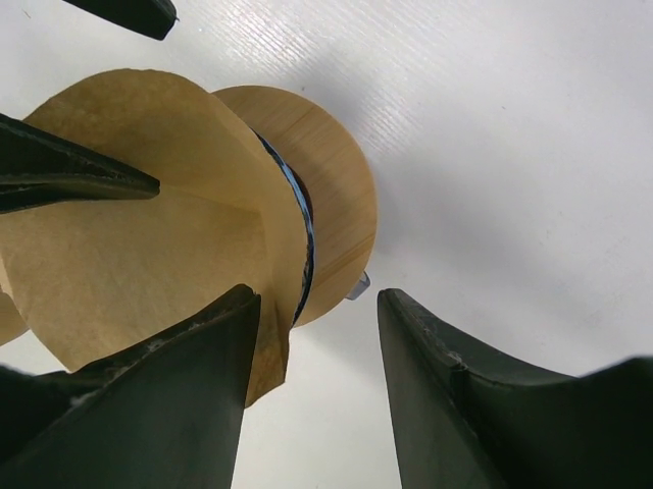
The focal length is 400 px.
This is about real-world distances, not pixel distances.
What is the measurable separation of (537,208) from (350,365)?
0.567ft

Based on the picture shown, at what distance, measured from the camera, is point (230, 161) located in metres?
0.14

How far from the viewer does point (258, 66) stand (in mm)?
271

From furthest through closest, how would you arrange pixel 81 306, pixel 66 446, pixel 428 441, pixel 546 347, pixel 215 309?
pixel 546 347
pixel 81 306
pixel 215 309
pixel 428 441
pixel 66 446

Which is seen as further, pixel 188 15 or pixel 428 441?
pixel 188 15

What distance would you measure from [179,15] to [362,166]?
0.623 ft

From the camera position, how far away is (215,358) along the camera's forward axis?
92 millimetres

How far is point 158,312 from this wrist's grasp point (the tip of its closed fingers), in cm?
6.2

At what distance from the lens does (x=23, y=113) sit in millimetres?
304

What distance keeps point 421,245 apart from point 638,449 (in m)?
0.25

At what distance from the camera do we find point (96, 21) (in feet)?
0.92

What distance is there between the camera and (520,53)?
0.24 meters

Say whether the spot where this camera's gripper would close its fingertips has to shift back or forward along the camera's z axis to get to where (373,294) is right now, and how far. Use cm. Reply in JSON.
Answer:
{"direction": "forward", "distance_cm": 14.2}

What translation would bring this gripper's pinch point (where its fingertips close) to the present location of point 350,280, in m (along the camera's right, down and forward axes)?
(0.015, 0.001, 0.046)

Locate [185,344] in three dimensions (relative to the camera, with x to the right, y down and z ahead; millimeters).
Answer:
(-29, 22, 85)

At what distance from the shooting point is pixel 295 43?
0.866ft

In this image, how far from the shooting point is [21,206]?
122 mm

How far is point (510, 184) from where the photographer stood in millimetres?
262

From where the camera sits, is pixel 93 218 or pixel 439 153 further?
pixel 439 153

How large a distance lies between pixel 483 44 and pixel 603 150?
10.1 cm

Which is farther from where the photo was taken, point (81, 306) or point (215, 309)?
point (81, 306)

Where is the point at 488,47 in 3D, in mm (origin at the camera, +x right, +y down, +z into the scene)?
(102, -121, 247)

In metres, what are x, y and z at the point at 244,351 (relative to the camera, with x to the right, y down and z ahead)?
(-0.024, 0.034, 0.121)

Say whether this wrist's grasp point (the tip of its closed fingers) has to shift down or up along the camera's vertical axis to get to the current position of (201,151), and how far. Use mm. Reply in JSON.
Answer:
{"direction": "up", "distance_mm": 49}

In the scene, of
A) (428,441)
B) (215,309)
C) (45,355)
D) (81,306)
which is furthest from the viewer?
(45,355)

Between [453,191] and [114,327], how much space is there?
8.43 inches

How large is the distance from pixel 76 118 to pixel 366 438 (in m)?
0.30
